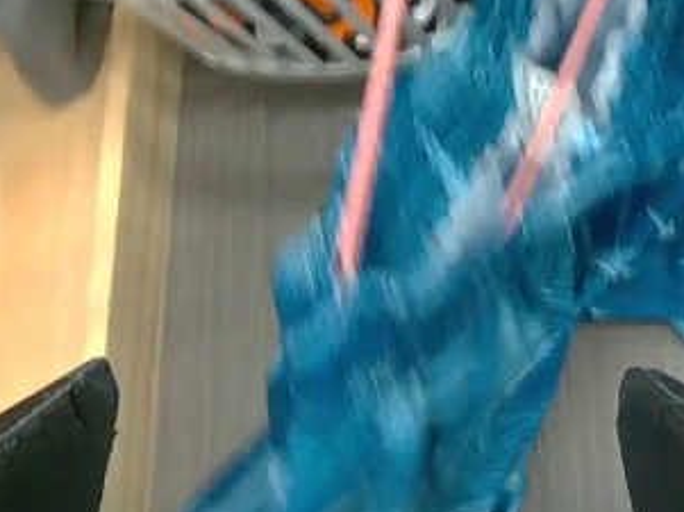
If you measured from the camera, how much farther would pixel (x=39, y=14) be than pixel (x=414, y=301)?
30.4 cm.
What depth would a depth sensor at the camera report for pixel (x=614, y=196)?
26.6 cm.
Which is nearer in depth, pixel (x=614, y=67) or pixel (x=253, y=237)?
Pixel (x=614, y=67).
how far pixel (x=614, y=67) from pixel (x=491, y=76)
3.8 cm.
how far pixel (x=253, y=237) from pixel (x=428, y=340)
29.9 cm.
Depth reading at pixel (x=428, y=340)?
24.3 cm.
